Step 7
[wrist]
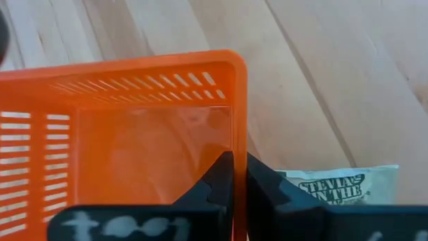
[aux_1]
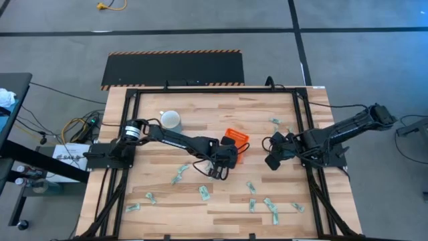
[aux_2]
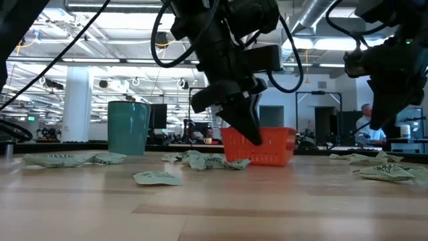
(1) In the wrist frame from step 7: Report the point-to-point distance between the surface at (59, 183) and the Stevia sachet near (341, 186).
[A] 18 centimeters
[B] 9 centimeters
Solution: A
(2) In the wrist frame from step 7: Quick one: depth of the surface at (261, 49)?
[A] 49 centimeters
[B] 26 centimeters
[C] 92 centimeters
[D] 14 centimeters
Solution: D
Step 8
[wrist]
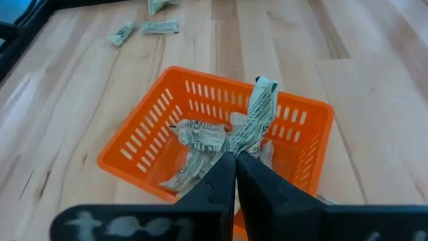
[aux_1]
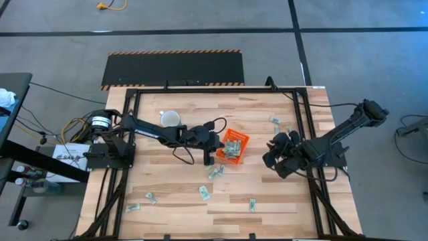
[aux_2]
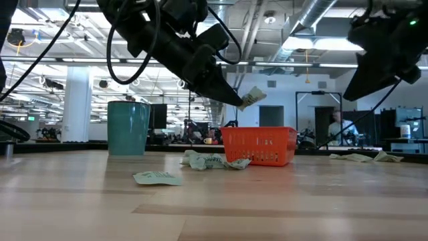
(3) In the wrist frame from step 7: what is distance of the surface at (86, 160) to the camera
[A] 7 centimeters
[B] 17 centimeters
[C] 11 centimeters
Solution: B
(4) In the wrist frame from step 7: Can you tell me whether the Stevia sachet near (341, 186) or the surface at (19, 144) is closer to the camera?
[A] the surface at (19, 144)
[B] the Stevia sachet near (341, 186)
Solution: B
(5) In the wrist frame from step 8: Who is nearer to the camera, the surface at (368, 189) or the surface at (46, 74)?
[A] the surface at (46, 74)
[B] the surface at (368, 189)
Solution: B
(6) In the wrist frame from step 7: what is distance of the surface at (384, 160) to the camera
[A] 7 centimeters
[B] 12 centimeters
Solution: B
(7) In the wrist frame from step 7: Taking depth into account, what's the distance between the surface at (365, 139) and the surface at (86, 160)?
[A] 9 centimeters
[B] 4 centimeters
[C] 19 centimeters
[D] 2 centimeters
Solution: C
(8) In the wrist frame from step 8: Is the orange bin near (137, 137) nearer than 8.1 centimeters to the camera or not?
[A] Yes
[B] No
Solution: B
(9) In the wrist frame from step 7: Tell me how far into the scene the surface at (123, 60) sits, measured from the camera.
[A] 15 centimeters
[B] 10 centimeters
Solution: B
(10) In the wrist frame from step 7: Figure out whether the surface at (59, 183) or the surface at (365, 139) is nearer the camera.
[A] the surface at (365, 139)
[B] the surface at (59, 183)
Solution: A
